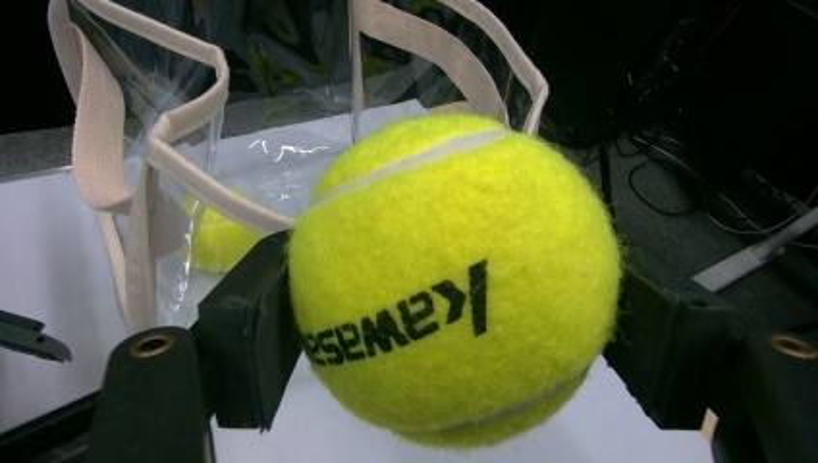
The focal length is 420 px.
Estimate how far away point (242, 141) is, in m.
0.433
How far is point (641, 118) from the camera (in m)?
1.671
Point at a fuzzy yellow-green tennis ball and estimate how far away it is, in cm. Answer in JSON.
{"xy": [454, 280], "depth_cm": 6.4}
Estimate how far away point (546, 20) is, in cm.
125.4
